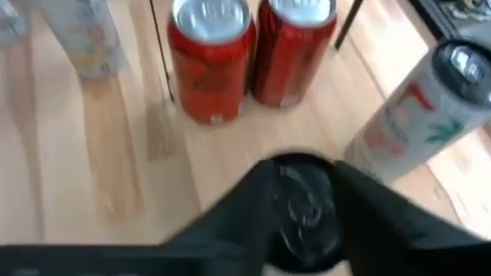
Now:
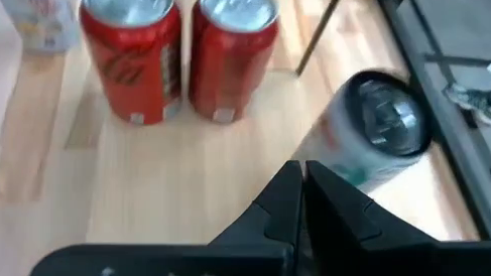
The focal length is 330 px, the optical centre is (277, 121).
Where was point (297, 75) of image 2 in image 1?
[336, 49]
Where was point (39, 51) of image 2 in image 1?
[95, 77]
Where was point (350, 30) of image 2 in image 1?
out of view
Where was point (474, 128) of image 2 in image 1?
hidden
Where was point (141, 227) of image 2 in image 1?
hidden
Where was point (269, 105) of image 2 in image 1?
[320, 83]
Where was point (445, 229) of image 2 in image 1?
out of view
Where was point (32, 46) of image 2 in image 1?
[90, 74]
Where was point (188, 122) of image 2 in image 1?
[256, 113]
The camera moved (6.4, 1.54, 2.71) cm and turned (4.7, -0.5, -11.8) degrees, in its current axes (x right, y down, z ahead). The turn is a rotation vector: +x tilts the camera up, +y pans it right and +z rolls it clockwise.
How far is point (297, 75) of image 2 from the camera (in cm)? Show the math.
In image 1: (336, 49)
Lens distortion: small
With the camera's turn undone = (336, 49) rotated by (-4.7, 0.5, 11.8) degrees = (349, 90)
Parallax in x = 349 − 297 = 52 px
Pixels from centre = 349 − 277 = 72 px
Depth = (focal length × move right − pixels from centre × move ahead) / parallax = (330 × 6.4 − 72 × 2.71) / 52 = (2112 − 195.12) / 52 = 1916.88 / 52 = 36.9 cm
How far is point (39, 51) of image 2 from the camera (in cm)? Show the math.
In image 1: (95, 77)
Lens distortion: small
With the camera's turn undone = (95, 77) rotated by (-4.7, 0.5, 11.8) degrees = (111, 69)
Parallax in x = 111 − 39 = 72 px
Pixels from centre = 111 − 277 = -166 px
Depth = (focal length × move right − pixels from centre × move ahead) / parallax = (330 × 6.4 − (-166) × 2.71) / 72 = (2112 − (-449.86)) / 72 = 2561.86 / 72 = 35.6 cm
